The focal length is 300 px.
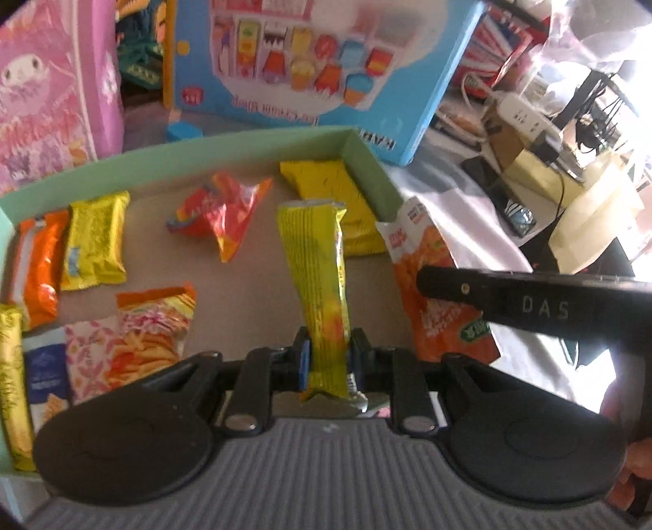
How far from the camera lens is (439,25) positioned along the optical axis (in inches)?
8.58

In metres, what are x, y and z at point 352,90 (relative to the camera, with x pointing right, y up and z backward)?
(0.026, 0.189, -0.297)

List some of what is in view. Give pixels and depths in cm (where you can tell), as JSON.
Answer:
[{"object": "flat yellow packet", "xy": [326, 183], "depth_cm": 28.0}, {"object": "long yellow-green snack stick pack", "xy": [321, 281], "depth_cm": 14.0}, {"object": "red crumpled wrapper", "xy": [222, 212], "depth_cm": 21.8}, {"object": "white power strip", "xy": [525, 116], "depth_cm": 44.4}, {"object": "orange packet", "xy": [41, 268]}, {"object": "noodle-print bag", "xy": [157, 330], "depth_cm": 15.3}]

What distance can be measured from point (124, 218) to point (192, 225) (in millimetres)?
85

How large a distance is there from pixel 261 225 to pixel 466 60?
600 mm

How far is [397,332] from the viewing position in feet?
0.789

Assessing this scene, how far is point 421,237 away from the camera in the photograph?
18.5 centimetres

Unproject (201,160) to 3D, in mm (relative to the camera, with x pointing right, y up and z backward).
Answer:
(-115, 93, -248)

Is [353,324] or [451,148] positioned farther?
[451,148]

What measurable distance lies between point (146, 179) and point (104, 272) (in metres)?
0.095

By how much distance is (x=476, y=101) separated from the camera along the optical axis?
2.036ft

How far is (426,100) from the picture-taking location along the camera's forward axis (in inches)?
11.38

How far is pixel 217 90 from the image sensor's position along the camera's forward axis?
316 mm

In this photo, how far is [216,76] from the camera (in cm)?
30.0

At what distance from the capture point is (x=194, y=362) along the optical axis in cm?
8.7

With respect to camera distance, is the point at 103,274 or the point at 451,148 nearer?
the point at 103,274

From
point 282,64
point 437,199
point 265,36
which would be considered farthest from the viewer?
point 437,199
